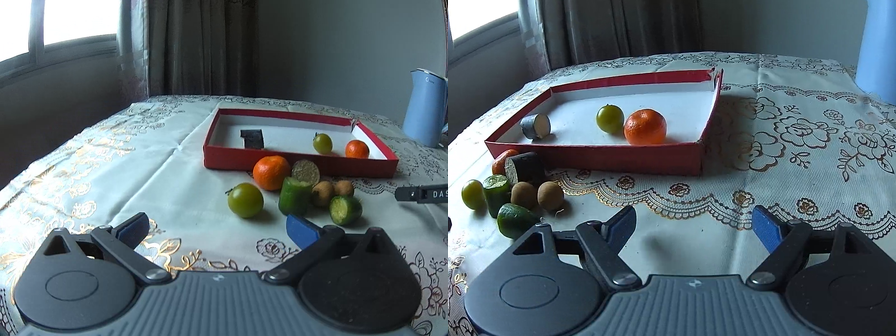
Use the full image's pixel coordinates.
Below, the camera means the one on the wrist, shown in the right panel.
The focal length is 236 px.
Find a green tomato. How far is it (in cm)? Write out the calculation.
Pixel: (610, 118)
Opposite edges: (604, 132), (616, 105)
Size in the image = √((616 - 604)² + (132 - 105)²) = 30 px
Physical size ≈ 3.4 cm
Distance from the camera = focal length · physical size / size in the image = 236 · 3.4 / 30 = 26.7 cm
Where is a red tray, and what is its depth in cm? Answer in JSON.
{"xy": [596, 157], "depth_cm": 20.8}
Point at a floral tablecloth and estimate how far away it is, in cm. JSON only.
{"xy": [806, 139], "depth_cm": 24.0}
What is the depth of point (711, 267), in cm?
13.7
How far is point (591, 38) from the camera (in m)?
0.784
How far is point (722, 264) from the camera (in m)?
0.138
